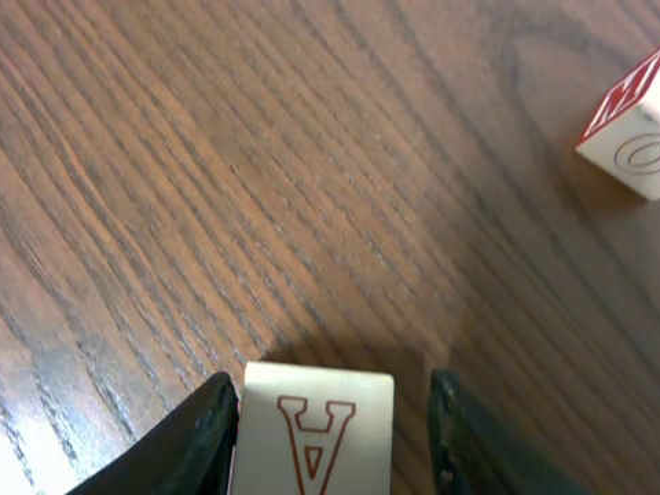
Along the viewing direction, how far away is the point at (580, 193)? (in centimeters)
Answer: 14.1
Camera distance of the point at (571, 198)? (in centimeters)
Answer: 14.0
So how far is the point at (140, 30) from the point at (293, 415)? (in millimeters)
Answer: 124
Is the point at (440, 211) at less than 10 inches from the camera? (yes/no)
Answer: Yes
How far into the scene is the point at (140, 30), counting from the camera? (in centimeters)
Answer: 13.7
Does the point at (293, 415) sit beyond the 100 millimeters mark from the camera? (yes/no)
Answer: No
